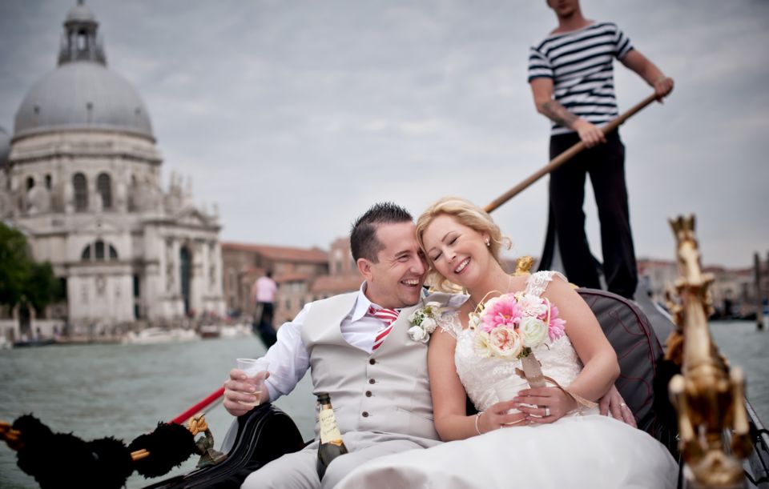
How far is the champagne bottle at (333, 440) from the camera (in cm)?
199.2
